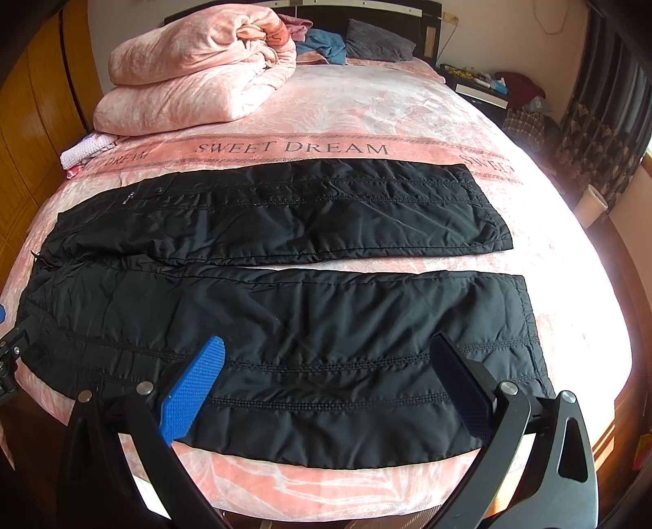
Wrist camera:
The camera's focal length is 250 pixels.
Operator: how far away is the cuff near (x=530, y=326) from the camera in this shot
I need it in cm. Leave out the unit.
Robot: 24
Operator: Using depth, how far is the cuff near (x=530, y=326) from the spot at pixel (x=351, y=138), in cm? Leave out the unit.
Robot: 47
Operator: distance camera the spot at pixel (x=216, y=217)
I need it in cm. Leave out the unit.
Robot: 32
Operator: Could you estimate how far the spot at pixel (x=380, y=127) is from the camera, in cm? Leave out the unit.
Robot: 51
Operator: How far does the camera sit from the spot at pixel (x=413, y=334), in cm? Leave out the unit.
Robot: 23
